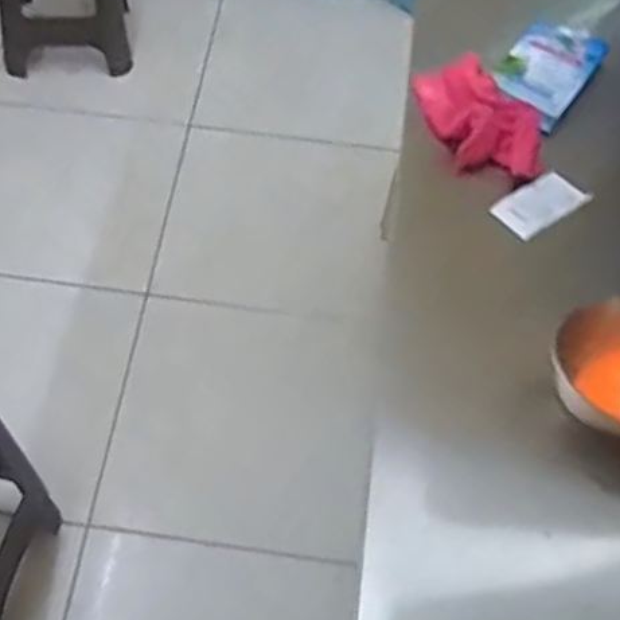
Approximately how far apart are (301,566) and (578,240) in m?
0.771

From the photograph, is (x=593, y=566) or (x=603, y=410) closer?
(x=603, y=410)

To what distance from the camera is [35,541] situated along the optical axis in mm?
1600

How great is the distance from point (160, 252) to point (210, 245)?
0.407 ft

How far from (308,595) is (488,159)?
0.823 meters

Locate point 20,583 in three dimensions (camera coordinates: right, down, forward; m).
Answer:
(-0.561, 0.528, 1.559)

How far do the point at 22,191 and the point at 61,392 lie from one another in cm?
65.0

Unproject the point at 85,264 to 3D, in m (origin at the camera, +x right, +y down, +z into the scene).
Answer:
(-0.556, -0.110, 2.080)

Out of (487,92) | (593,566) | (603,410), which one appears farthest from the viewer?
(487,92)

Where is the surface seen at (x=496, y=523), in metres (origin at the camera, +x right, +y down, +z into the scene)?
(0.257, 0.299, 1.187)

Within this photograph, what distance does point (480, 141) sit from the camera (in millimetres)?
1222

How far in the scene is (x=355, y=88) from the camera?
2.470 metres

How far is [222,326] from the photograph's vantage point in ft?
6.553

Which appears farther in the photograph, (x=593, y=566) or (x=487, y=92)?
(x=487, y=92)

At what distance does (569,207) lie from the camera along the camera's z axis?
3.972 feet

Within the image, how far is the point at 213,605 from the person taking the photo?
1564mm

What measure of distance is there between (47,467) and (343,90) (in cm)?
133.1

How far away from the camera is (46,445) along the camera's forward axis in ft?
5.777

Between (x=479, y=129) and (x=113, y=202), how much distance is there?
48.25 inches

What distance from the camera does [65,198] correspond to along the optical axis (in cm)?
221.1

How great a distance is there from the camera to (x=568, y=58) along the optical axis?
53.66 inches

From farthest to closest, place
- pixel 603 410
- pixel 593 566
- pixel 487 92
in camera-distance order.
pixel 487 92
pixel 593 566
pixel 603 410
